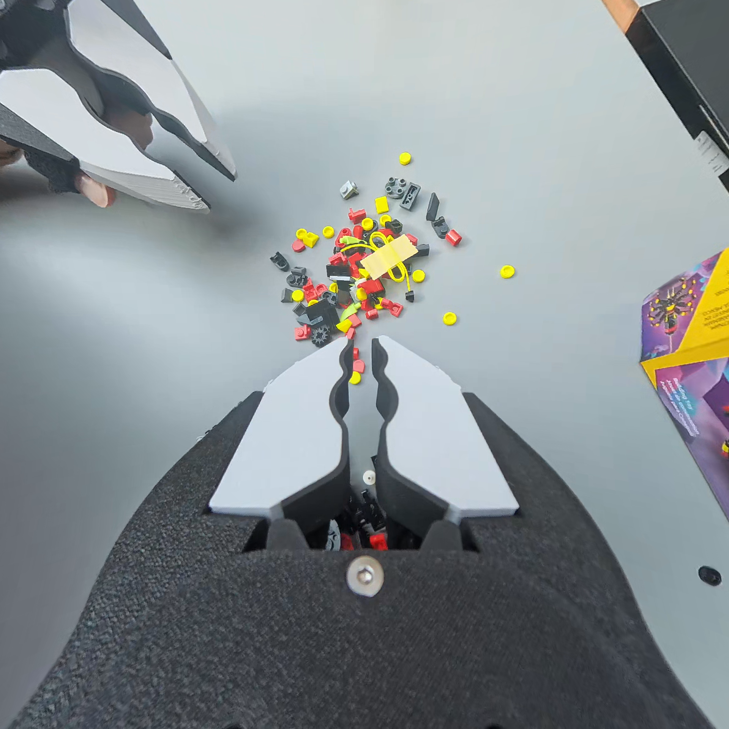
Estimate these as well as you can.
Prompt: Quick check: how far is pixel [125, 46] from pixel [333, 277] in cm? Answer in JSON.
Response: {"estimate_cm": 14.7}

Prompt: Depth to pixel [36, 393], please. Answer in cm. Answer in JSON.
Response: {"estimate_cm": 21.6}

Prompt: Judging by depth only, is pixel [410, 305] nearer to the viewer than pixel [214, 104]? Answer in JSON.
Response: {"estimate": true}

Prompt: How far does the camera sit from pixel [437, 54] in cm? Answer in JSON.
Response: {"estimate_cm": 24.0}

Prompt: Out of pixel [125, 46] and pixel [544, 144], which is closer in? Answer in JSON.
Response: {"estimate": "pixel [125, 46]"}

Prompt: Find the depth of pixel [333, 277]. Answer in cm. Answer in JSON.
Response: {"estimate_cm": 20.0}

